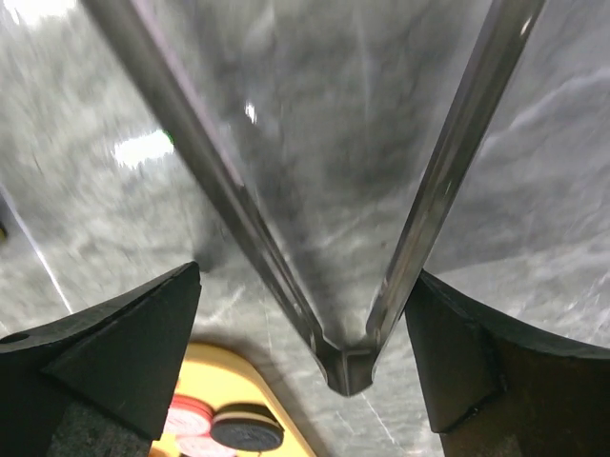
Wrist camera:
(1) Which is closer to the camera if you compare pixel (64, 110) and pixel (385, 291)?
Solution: pixel (64, 110)
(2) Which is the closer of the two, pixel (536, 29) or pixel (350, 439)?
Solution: pixel (536, 29)
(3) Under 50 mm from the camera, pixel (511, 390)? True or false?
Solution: false
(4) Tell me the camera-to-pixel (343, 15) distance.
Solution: 92 mm
